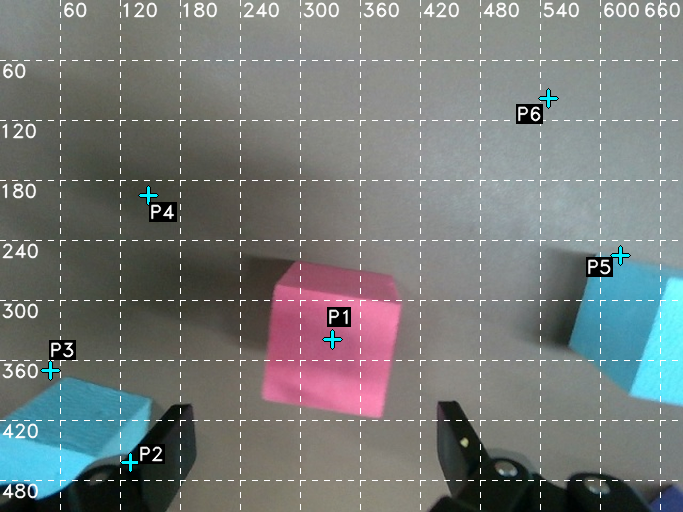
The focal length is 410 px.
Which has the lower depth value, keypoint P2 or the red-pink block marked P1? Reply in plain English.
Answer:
Closer: keypoint P2
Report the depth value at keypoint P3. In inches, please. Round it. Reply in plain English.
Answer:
11 inches, roughly.
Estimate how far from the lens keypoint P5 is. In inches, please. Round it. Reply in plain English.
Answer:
Maybe 10 inches.
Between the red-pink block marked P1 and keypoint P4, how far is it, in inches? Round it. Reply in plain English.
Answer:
About 6 inches.
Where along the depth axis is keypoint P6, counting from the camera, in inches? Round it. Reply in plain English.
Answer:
9 inches from the camera.
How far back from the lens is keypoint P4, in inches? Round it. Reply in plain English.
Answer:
Estimated at 10 inches.
